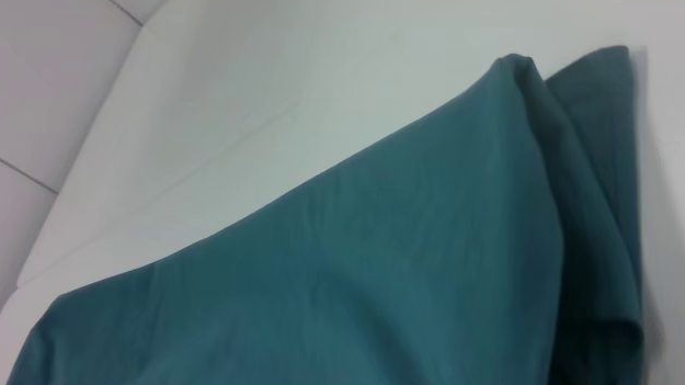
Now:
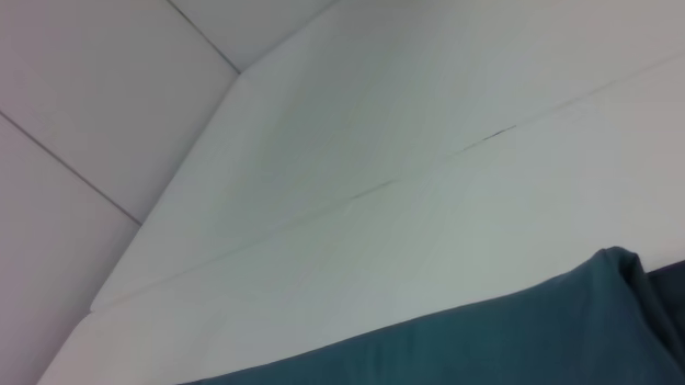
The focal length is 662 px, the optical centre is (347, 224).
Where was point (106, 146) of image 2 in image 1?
[9, 116]
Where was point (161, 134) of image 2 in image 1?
[67, 97]
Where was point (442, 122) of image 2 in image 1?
[341, 40]
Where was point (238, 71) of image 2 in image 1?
[140, 24]
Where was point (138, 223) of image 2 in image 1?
[54, 192]
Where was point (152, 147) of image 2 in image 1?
[59, 112]
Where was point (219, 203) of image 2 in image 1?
[134, 158]
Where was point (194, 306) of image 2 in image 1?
[118, 262]
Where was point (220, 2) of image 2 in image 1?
out of view
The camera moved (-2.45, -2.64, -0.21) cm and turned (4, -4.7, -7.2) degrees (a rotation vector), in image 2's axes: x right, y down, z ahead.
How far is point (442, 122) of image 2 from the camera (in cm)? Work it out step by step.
Same point in image 1: (341, 40)
Lens distortion: small
Without the rotation = (341, 40) rotated by (-4, 4.7, 7.2) degrees = (415, 92)
Parallax in y = 92 − 122 = -30 px
Pixels from centre = 92 − 224 = -132 px
Depth = (focal length × move down − pixels from centre × move ahead) / parallax = (662 × (-2.64) − (-132) × (-0.21)) / (-30) = (-1747.68 − 27.72) / (-30) = -1775.4 / (-30) = 59.2 cm
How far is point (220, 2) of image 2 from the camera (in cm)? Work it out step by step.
Same point in image 1: out of view, so can't triangulate
Depth by eye ≈ 122.8 cm
